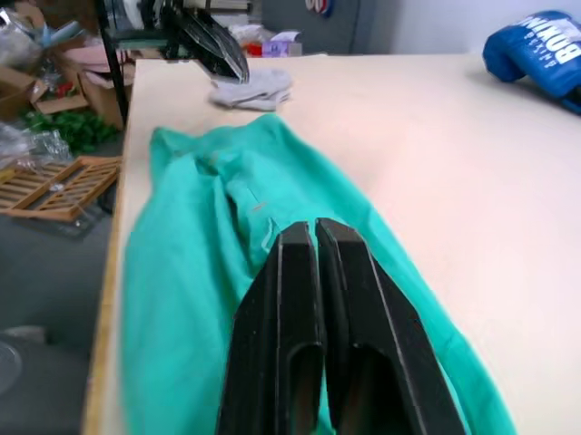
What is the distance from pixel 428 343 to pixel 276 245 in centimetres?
3.6

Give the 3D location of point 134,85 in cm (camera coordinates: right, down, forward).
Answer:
(-24.8, -20.2, 56.2)

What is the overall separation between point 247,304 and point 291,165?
0.279 m

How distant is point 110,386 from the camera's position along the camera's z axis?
181 millimetres

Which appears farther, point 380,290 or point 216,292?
point 216,292

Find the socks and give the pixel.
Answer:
[252, 88]

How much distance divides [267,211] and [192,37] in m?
0.142

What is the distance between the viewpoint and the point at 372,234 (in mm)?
258

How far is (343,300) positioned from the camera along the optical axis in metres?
0.064

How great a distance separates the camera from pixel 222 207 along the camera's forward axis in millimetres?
256

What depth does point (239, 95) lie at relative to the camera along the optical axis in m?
0.528

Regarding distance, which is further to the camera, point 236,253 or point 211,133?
point 211,133

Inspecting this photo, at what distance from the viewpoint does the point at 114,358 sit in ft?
0.625

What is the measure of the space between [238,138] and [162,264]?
183 mm

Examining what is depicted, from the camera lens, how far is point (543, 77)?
0.592 m

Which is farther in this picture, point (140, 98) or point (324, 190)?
point (140, 98)

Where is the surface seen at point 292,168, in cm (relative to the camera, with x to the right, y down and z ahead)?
(0.1, -4.2, 33.7)

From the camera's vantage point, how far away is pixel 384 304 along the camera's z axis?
2.56 inches
